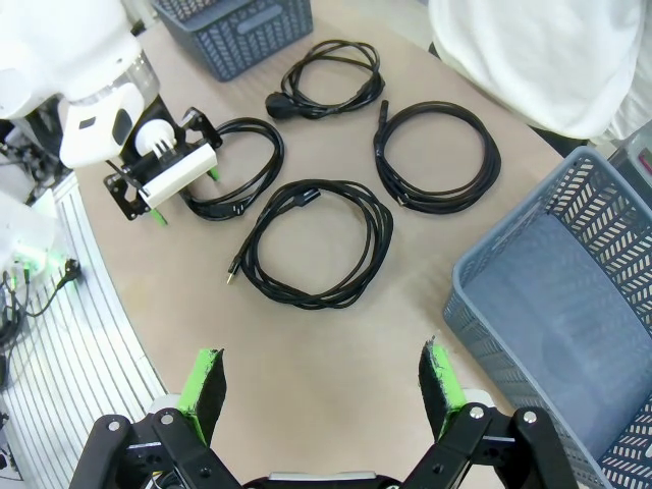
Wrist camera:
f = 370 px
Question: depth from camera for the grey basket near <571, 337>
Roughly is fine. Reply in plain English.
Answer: Around 35 centimeters.

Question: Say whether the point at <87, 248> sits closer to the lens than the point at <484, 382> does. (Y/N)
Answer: N

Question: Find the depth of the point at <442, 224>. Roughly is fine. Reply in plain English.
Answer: About 42 centimeters from the camera.

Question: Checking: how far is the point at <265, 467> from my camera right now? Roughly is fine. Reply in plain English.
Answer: 36 centimeters from the camera.

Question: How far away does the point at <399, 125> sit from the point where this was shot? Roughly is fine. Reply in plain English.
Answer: It's about 48 centimeters away.

